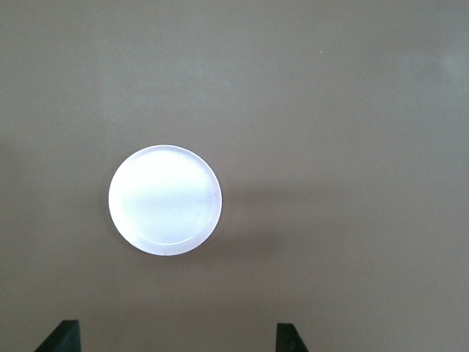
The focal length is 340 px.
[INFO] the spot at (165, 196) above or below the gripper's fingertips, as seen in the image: Above.
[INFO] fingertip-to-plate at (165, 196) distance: 410mm.
